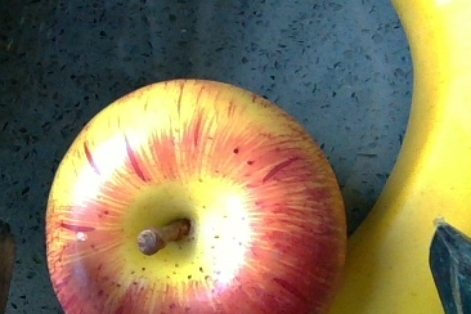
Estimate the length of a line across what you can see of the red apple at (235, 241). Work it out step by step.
Actual size ≈ 6.6 cm
Edge pixels: (47, 204), (343, 263)
Size in pixels = √((343 - 47)² + (263 - 204)²) = 302 px
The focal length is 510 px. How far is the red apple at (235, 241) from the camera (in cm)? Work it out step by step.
Depth = focal length · actual size / size in pixels = 510 · 6.6 / 302 = 11.1 cm
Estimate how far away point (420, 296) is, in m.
0.128
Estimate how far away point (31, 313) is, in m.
0.169
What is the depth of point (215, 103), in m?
0.112
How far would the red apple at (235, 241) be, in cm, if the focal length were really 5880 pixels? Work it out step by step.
Depth = focal length · actual size / size in pixels = 5880 · 6.6 / 302 = 128.5 cm
